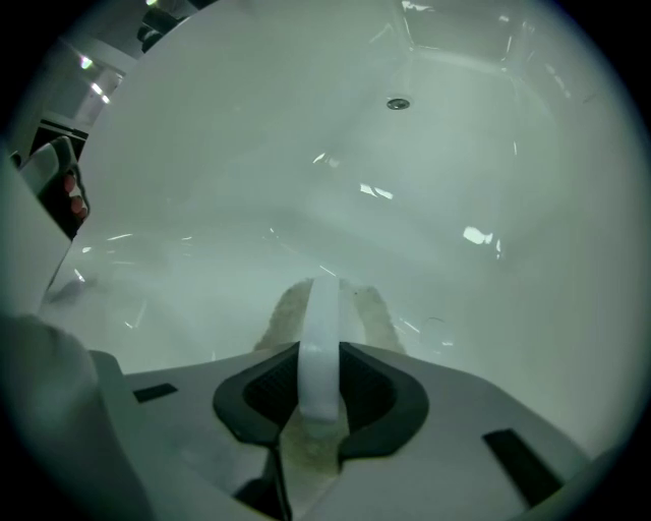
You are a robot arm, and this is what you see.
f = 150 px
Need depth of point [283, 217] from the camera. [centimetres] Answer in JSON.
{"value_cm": 33.0}
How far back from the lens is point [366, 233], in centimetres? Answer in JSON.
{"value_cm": 27.8}
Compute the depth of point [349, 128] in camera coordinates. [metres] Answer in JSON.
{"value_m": 0.342}
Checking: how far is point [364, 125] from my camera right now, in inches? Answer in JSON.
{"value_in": 12.9}
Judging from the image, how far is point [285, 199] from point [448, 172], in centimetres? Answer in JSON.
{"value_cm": 35.4}
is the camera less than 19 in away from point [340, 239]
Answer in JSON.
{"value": true}
